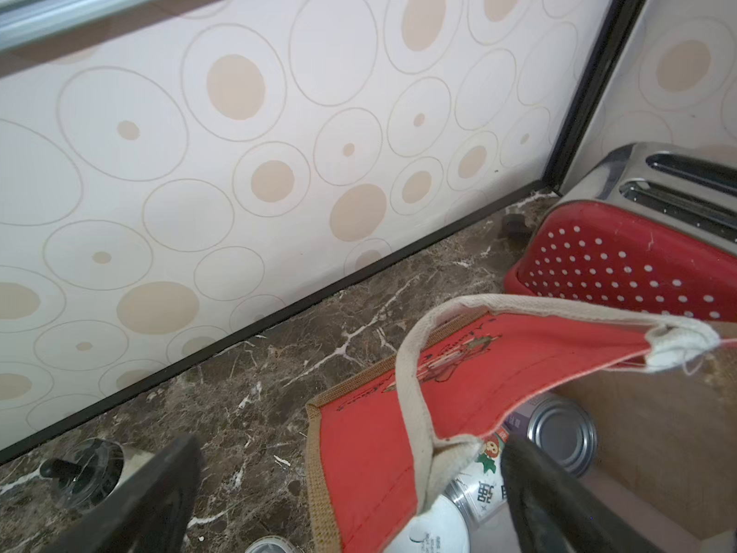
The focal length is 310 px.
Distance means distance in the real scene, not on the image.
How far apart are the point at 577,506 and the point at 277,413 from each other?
1.418 ft

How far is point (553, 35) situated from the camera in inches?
17.96

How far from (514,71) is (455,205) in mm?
216

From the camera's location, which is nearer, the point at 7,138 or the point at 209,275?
the point at 7,138

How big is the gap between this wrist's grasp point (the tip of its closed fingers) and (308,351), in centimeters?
40.7

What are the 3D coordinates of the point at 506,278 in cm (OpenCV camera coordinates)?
(21.5, 0.3, 50.0)

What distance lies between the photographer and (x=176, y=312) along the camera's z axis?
1.520 feet

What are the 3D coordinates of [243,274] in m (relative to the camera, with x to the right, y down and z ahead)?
(-0.200, -0.002, 0.481)

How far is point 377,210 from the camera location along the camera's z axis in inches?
20.75

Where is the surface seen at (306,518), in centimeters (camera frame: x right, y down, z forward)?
(-7.6, 27.1, 36.7)

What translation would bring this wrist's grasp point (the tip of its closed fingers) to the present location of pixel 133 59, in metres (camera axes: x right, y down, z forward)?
(-0.201, -0.229, 0.163)

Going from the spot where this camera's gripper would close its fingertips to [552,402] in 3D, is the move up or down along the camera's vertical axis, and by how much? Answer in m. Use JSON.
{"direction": "down", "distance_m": 0.074}

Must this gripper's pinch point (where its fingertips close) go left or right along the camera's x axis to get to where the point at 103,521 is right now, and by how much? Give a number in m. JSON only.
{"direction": "left", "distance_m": 0.049}

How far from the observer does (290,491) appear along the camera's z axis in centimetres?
38.3

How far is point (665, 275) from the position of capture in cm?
31.6

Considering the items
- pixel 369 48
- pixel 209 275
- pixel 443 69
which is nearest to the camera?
pixel 369 48

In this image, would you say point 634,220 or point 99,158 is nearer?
point 99,158

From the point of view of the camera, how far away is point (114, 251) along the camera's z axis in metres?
0.360

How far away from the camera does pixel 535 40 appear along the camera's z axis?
447 millimetres

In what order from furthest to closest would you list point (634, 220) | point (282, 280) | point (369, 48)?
point (282, 280) → point (369, 48) → point (634, 220)

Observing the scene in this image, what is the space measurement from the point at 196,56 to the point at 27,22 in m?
0.114

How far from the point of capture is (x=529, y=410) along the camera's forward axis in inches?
13.37

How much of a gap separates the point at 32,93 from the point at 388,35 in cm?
34.0

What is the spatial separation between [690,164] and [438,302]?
32.5 cm

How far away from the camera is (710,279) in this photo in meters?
0.292

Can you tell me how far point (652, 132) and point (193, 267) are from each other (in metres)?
0.727

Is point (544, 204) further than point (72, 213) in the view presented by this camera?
Yes
